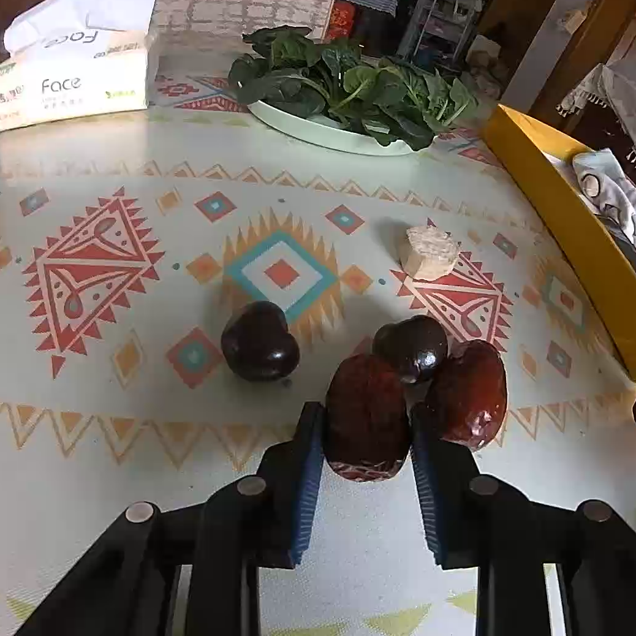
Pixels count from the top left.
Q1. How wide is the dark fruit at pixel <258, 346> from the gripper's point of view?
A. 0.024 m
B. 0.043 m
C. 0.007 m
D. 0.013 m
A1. A

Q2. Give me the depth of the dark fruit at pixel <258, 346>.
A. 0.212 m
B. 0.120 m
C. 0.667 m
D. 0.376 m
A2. B

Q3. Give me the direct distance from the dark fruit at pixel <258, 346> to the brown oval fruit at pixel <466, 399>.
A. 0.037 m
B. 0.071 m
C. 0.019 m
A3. B

